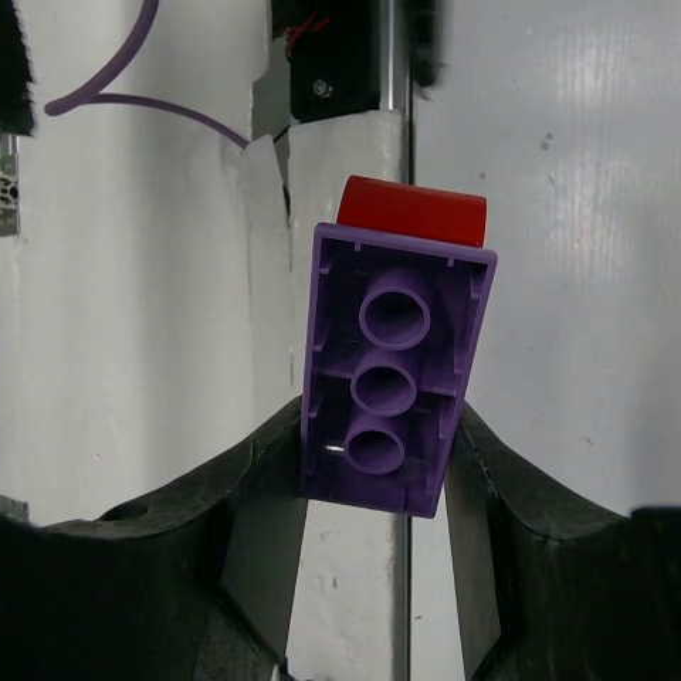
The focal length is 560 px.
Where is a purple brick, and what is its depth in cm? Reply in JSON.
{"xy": [396, 301], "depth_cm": 10.1}
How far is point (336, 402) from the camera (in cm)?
11.3
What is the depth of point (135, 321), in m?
0.526
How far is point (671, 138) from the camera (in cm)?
27.2
